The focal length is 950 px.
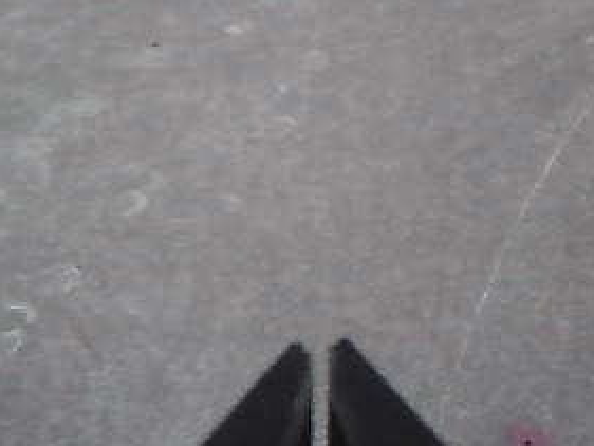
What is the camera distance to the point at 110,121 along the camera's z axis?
40.1 centimetres

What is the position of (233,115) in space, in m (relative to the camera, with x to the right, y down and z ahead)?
(-0.027, -0.045, 0.397)

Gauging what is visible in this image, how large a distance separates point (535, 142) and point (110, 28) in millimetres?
225

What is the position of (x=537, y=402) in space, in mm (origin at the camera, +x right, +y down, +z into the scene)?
(66, 49, 264)

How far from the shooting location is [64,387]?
28.4 centimetres

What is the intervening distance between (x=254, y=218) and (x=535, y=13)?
0.626 feet

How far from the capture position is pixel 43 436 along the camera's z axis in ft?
0.887

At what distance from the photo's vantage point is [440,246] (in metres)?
0.318

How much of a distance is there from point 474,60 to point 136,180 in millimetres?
158

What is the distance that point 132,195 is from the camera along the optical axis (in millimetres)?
358

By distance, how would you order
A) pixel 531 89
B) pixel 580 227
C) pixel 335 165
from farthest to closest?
pixel 531 89
pixel 335 165
pixel 580 227

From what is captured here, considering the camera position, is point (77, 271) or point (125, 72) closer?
point (77, 271)

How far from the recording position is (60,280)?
0.323 metres

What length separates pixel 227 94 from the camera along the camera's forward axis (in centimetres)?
41.0

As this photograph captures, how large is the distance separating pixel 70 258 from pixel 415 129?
0.141 metres

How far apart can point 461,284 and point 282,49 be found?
0.177 m

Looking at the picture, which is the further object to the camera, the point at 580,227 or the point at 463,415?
the point at 580,227

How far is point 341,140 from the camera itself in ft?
1.226

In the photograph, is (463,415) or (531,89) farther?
(531,89)

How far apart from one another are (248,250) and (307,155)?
0.058m

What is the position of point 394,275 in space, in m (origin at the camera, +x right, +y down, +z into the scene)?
(0.031, 0.017, 0.309)

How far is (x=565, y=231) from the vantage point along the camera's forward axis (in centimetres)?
31.8

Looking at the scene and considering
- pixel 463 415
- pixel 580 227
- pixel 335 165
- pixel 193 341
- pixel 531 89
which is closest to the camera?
pixel 463 415
